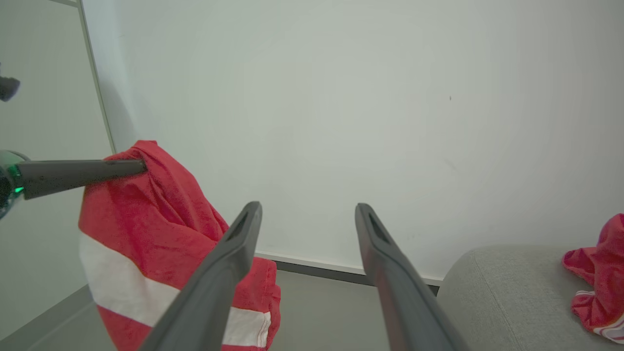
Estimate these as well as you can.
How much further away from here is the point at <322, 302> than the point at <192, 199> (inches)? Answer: 20.9 inches farther.
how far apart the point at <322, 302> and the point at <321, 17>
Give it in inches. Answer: Estimated: 31.9 inches.
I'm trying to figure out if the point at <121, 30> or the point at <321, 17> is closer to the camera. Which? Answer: Going with the point at <321, 17>.
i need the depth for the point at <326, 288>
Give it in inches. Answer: Somewhere near 32.4 inches.
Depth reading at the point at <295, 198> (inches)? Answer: Close to 31.2 inches.
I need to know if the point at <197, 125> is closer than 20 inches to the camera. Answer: No
